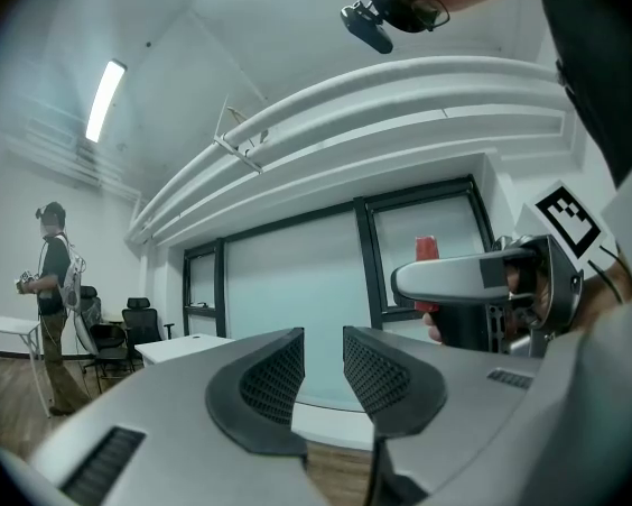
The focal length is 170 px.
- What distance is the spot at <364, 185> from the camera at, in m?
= 1.122
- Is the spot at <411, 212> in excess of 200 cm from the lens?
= no
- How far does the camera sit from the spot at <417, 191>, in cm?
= 110.9
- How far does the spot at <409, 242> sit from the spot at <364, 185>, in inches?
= 21.0
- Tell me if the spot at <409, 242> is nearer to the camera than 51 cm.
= no
